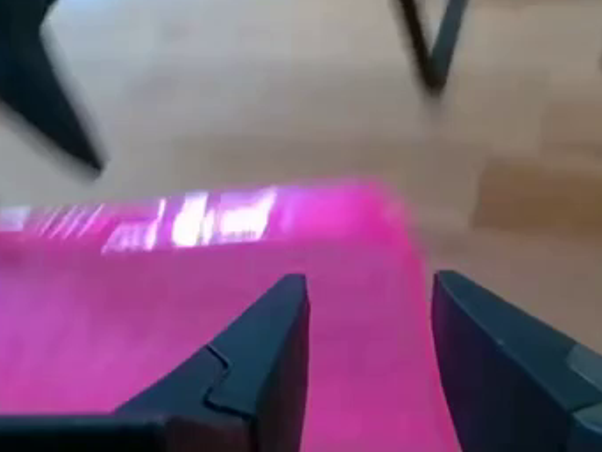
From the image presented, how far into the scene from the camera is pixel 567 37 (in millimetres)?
284

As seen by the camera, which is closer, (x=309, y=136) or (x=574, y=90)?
(x=574, y=90)

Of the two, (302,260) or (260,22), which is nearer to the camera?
(302,260)

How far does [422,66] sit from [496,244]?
0.333 ft

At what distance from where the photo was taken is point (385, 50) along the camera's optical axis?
1.068ft

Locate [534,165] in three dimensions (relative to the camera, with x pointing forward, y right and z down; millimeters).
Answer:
(261, 109, -28)

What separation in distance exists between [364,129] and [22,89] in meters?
0.164

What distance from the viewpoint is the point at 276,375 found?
67mm

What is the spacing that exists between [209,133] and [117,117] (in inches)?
3.12

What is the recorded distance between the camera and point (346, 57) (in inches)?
13.16

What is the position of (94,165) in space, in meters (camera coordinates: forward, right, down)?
(0.243, -0.087, -0.026)

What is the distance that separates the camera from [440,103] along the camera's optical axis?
0.295m

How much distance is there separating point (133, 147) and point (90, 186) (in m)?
0.036

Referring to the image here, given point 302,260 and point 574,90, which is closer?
point 302,260

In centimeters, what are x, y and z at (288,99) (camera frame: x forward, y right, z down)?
(33.6, -0.7, -7.5)

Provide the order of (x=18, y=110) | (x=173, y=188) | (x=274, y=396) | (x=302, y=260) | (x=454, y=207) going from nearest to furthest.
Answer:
(x=274, y=396) → (x=302, y=260) → (x=18, y=110) → (x=454, y=207) → (x=173, y=188)

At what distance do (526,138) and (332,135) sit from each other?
101mm

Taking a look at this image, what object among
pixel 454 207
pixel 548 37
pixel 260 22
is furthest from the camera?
pixel 260 22

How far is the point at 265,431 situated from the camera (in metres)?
0.061

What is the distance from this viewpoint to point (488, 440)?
80mm

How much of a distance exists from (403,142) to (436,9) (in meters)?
0.093

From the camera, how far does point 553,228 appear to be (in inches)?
9.61

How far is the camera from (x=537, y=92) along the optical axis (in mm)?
277
